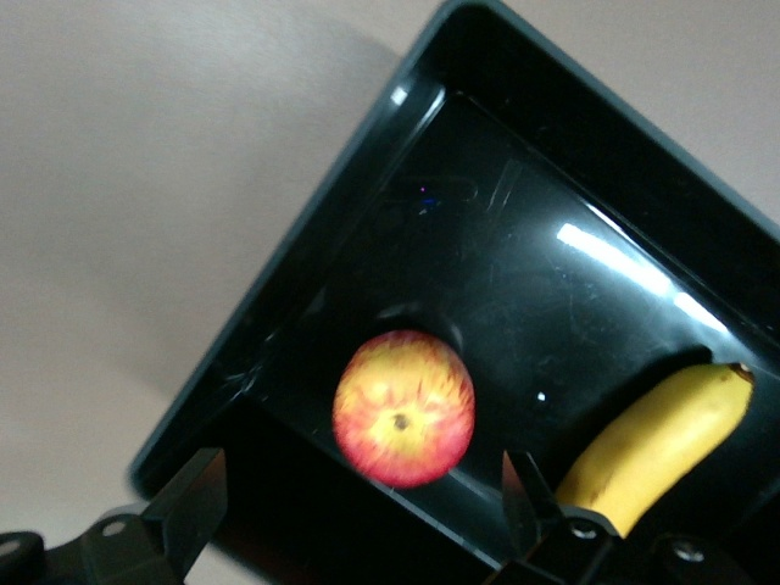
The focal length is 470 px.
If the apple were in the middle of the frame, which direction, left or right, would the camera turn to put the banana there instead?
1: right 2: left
1
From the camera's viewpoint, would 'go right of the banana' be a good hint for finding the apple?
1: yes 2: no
2
